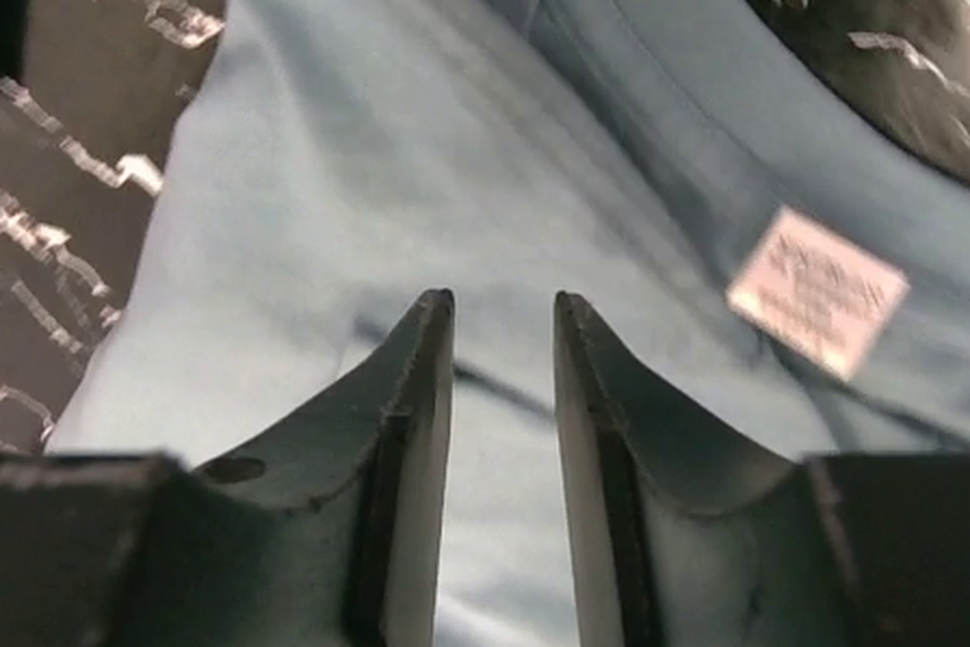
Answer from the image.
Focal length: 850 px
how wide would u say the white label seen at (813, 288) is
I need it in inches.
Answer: 1.0in
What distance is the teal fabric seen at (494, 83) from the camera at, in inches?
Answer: 6.0in
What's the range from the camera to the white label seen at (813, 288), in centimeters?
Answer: 14.6cm
